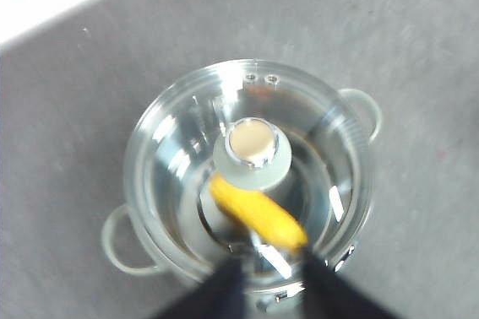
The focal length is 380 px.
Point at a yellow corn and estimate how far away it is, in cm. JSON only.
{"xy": [254, 212], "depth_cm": 41.2}
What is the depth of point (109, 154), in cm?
53.2
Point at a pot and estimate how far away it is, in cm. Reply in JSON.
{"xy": [166, 204], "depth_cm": 39.4}
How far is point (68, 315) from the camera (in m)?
0.45
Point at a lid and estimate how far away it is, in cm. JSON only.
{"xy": [174, 145], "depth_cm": 40.6}
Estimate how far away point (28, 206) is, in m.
0.50
